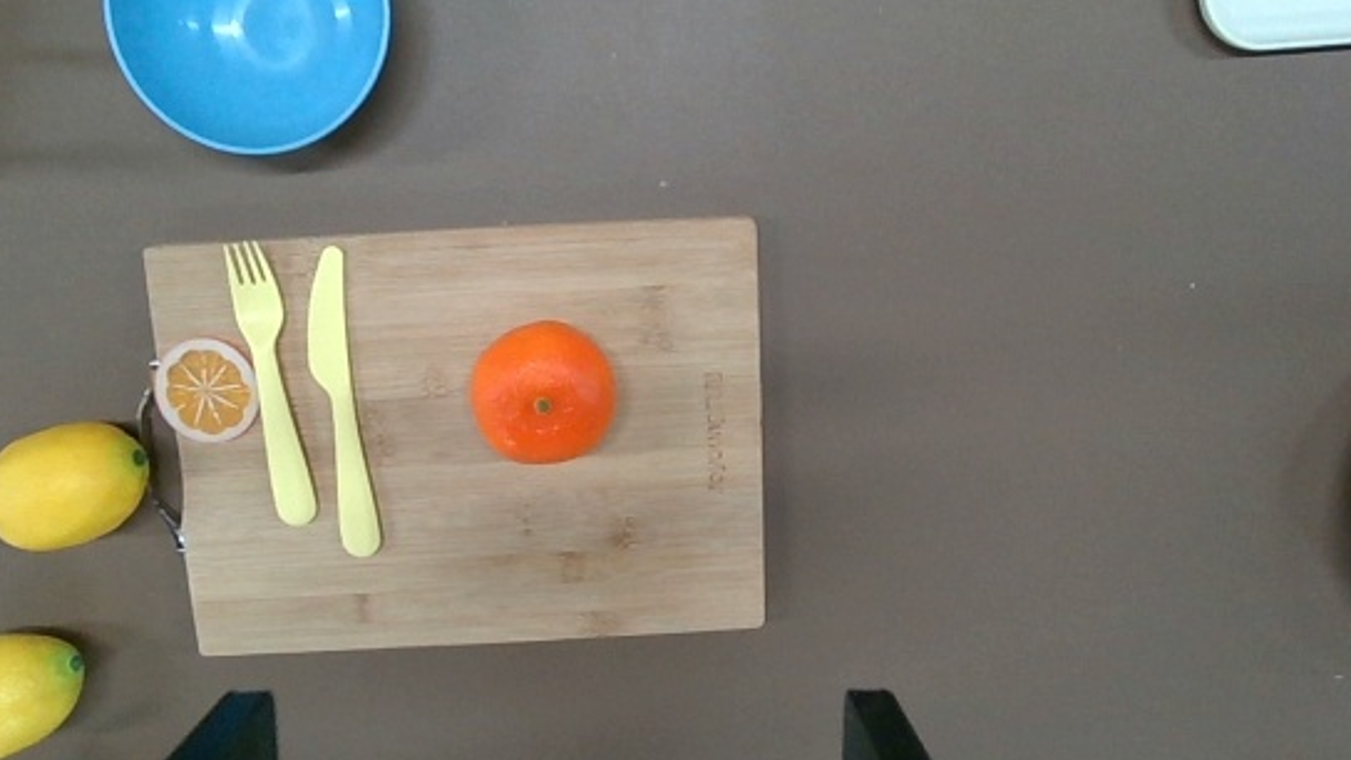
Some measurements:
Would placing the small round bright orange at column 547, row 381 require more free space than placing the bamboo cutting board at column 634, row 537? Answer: No.
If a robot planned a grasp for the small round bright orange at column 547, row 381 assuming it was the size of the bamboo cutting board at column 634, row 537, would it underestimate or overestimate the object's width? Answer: Overestimate.
